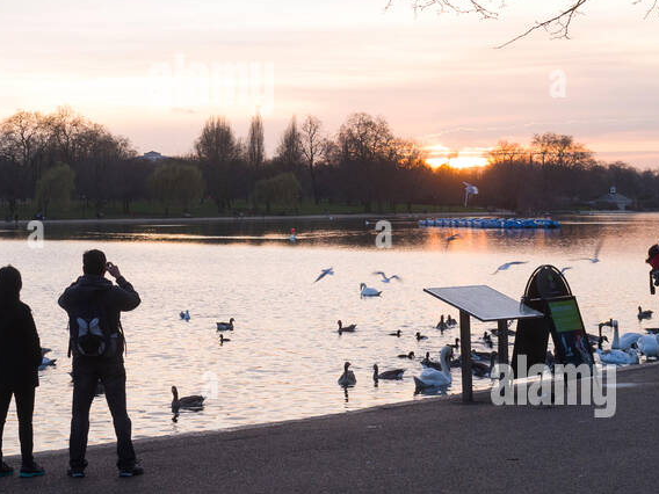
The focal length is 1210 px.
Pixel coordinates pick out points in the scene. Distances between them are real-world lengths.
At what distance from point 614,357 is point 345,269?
117ft

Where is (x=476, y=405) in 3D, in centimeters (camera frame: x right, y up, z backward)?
(157, -170, -1358)

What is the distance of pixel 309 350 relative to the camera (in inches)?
999

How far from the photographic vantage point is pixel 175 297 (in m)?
38.6

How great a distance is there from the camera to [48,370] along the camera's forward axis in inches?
829

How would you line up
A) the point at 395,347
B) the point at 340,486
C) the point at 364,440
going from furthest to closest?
the point at 395,347
the point at 364,440
the point at 340,486

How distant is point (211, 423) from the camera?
52.7 feet

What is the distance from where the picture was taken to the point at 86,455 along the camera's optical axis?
10.6 metres

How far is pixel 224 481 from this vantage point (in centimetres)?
928

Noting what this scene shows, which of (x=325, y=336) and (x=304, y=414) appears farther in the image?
(x=325, y=336)

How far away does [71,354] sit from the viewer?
9.30 metres

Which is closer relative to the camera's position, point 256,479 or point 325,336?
point 256,479

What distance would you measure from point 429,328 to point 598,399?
17337mm

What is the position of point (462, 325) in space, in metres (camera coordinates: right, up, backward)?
(1.38, -0.81, -13.08)

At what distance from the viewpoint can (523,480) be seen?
30.0ft

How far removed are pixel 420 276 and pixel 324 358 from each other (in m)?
28.0

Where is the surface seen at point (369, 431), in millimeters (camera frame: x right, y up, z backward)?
(363, -1741, -11755)

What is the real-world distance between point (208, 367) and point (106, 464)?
1190cm

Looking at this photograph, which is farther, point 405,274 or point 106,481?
point 405,274

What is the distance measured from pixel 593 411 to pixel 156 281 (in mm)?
33746

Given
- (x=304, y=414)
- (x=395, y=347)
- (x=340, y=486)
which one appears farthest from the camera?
(x=395, y=347)

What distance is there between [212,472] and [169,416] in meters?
7.10

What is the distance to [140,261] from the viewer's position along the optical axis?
190 feet
